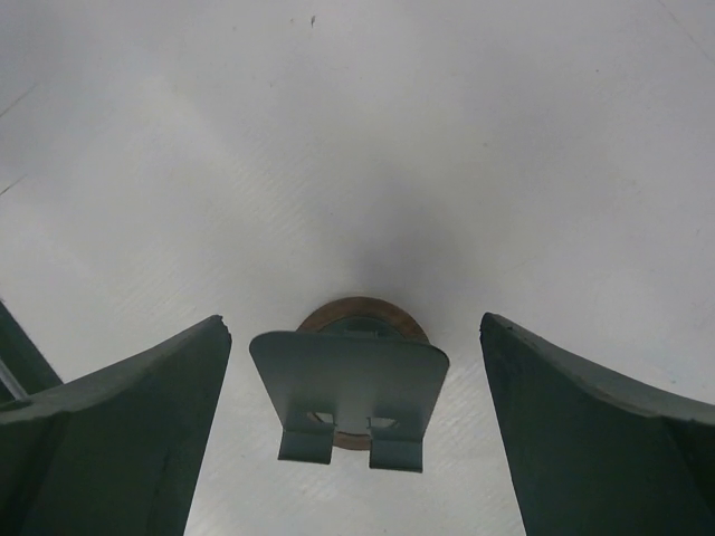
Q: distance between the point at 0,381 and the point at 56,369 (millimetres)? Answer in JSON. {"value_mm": 38}
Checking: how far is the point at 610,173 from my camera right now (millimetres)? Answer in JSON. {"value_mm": 271}
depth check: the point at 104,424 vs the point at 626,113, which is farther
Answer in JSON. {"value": "point at 626,113"}
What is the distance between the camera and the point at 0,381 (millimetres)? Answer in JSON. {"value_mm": 280}
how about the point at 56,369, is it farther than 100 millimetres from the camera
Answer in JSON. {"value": true}
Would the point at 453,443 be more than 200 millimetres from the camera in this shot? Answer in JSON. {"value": true}
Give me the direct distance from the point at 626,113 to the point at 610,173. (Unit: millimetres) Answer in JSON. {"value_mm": 39}
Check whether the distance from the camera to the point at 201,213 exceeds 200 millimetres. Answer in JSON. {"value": true}
